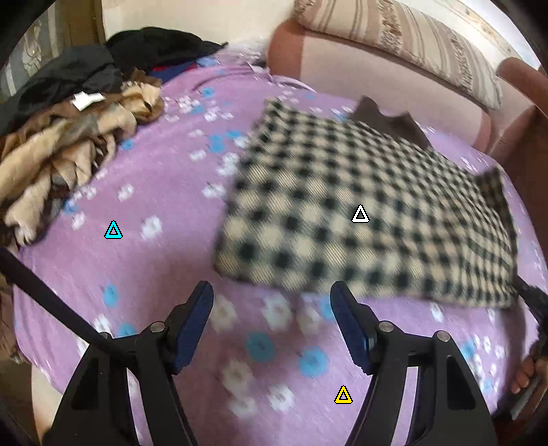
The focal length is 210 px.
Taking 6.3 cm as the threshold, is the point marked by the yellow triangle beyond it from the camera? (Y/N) Y
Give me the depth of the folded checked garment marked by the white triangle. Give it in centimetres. Measured from the camera, the folded checked garment marked by the white triangle is 17.1 cm away.
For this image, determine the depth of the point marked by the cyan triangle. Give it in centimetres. The distance from the camera to the point marked by the cyan triangle comes out to 18.4 cm.
